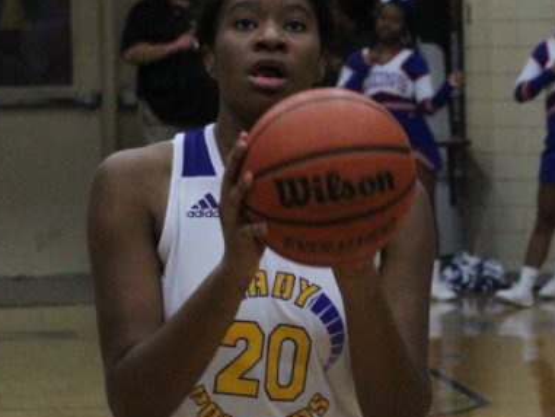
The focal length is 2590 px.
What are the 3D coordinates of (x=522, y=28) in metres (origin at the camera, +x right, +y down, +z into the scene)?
(1.60, -1.17, 16.89)

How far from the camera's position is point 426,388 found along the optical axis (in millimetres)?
4097

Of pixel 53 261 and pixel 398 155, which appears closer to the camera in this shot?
pixel 398 155

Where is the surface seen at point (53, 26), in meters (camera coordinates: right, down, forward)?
(-1.52, -1.23, 17.53)

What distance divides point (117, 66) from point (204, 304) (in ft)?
45.9

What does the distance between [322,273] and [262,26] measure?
40 cm

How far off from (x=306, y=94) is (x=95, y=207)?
0.66m

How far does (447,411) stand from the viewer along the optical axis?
406 inches

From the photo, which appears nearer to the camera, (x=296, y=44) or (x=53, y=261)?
(x=296, y=44)

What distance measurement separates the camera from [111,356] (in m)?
4.06

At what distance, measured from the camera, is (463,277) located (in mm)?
16372

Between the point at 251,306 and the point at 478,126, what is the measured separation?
1327cm

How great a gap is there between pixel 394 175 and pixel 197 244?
657 mm

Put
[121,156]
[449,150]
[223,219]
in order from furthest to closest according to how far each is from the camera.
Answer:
1. [449,150]
2. [121,156]
3. [223,219]

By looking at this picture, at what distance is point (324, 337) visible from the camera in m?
4.06

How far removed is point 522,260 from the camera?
55.9 ft

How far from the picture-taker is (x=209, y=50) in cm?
433

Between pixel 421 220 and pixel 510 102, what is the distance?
503 inches

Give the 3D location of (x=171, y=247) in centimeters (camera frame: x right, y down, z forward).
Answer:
(-17, 6, 415)

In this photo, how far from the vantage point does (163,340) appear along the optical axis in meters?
3.76

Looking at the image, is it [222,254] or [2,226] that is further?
[2,226]

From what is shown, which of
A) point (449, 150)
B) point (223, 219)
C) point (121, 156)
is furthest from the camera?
point (449, 150)

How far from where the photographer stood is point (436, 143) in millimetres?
16273
